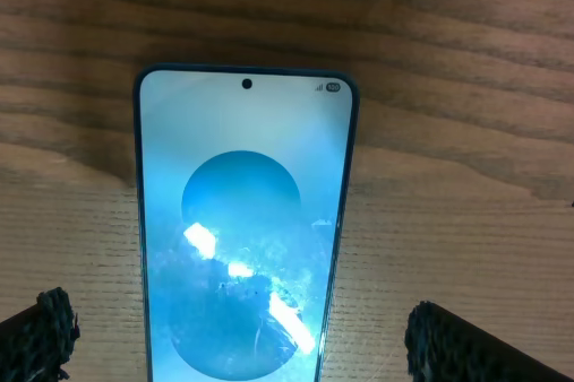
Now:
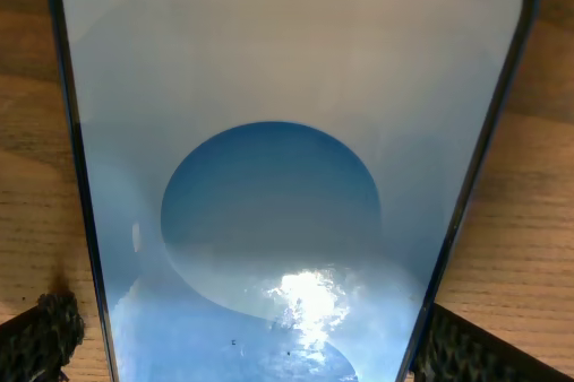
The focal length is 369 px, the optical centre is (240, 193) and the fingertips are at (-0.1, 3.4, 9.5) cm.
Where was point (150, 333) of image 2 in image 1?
[171, 280]
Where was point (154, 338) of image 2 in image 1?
[174, 283]
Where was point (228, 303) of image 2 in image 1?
[218, 258]
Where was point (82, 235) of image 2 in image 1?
[136, 219]
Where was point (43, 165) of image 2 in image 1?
[119, 178]
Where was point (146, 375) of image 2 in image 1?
[168, 313]
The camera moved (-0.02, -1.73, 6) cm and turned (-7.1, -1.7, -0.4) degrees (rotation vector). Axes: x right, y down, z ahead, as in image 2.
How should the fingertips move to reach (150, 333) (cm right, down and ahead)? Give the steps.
In image 1: (171, 280)
Lens distortion: small
Corrected for the turn = (171, 280) rotated by (7.1, 1.7, 0.4) degrees = (183, 232)
Shift in y = 232 - 333 = -101 px
Pixels from centre = 232 - 193 = 39 px
Depth = (focal length * move down - pixels from centre * move ahead) / shift = (369 * (-1.73) - 39 * 6) / (-101) = (-638.37 - 234) / (-101) = -872.37 / (-101) = 8.6 cm
Right of the camera = (x - centre x) * depth / focal length = (150 - 240) * 8.6 / 369 = -2.1 cm
Down from the camera = (y - centre y) * depth / focal length = (333 - 193) * 8.6 / 369 = 3.3 cm
Offset = (right, down, depth) - fingertips = (-2.1, 3.3, 8.6) - (-0.1, 3.4, 9.5) = (-2.0, -0.1, -0.9) cm
Would closing now pinch that exact spot? maybe
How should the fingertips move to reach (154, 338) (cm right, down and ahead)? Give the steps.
In image 1: (174, 283)
Lens distortion: small
Corrected for the turn = (174, 283) rotated by (7.1, 1.7, 0.4) degrees = (186, 235)
Shift in y = 235 - 338 = -103 px
Pixels from centre = 235 - 193 = 42 px
Depth = (focal length * move down - pixels from centre * move ahead) / shift = (369 * (-1.73) - 42 * 6) / (-103) = (-638.37 - 252) / (-103) = -890.37 / (-103) = 8.6 cm
Right of the camera = (x - centre x) * depth / focal length = (154 - 240) * 8.6 / 369 = -2.0 cm
Down from the camera = (y - centre y) * depth / focal length = (338 - 193) * 8.6 / 369 = 3.4 cm
Offset = (right, down, depth) - fingertips = (-2.0, 3.4, 8.6) - (-0.1, 3.4, 9.5) = (-1.9, 0.0, -0.9) cm
Would closing now pinch that exact spot? yes
